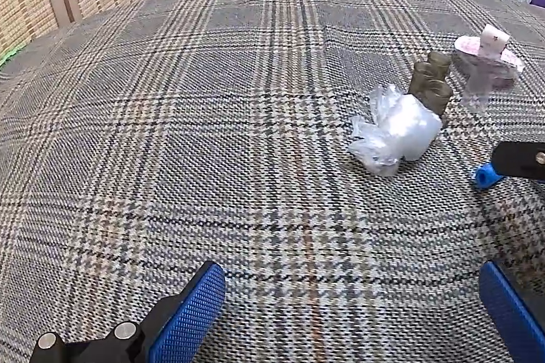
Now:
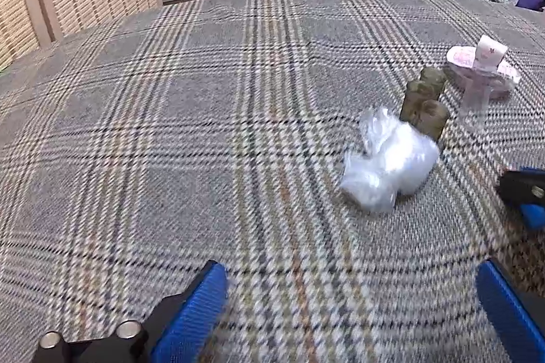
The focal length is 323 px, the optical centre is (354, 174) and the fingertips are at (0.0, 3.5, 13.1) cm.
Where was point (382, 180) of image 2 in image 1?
[387, 143]
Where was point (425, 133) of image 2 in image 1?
[429, 108]
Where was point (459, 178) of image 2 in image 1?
[460, 154]
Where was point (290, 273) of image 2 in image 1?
[299, 230]
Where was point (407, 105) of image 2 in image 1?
[414, 85]
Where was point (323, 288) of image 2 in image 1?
[329, 244]
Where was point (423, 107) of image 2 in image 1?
[428, 86]
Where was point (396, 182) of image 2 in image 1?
[399, 146]
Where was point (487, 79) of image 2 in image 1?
[492, 68]
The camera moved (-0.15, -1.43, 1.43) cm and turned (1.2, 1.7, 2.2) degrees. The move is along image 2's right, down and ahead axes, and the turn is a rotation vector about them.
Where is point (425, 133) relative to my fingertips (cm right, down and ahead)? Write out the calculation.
Match in image 1: (429, 108)
Lens distortion: too large to triangulate
Depth by eye ≈ 17.9 cm
Right of the camera = (x − centre x) × depth ÷ focal length = (425 − 354) × 17.9 ÷ 323 = 3.9 cm
Down from the camera = (y − centre y) × depth ÷ focal length = (133 − 174) × 17.9 ÷ 323 = -2.3 cm
Offset = (right, down, depth) − fingertips = (3.9, -2.3, 17.9) − (0.0, 3.5, 13.1) = (3.9, -5.8, 4.8) cm
Between the fingers? no
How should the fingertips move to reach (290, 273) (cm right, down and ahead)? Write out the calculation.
Match in image 1: (299, 230)
Lens distortion: too large to triangulate
Depth by eye ≈ 14.6 cm
Right of the camera ≈ -3.0 cm
Down from the camera ≈ 4.7 cm
Offset = (right, down, depth) − fingertips = (-3.0, 4.7, 14.6) − (0.0, 3.5, 13.1) = (-3.0, 1.2, 1.5) cm
Between the fingers? maybe
